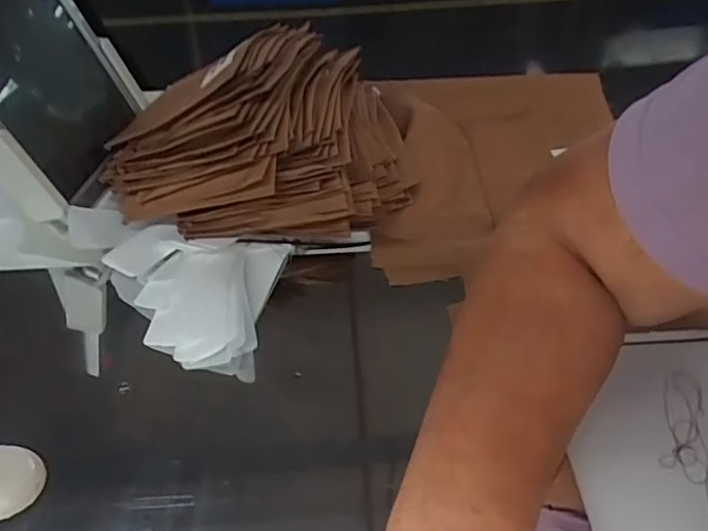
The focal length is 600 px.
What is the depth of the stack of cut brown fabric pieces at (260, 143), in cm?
54.2
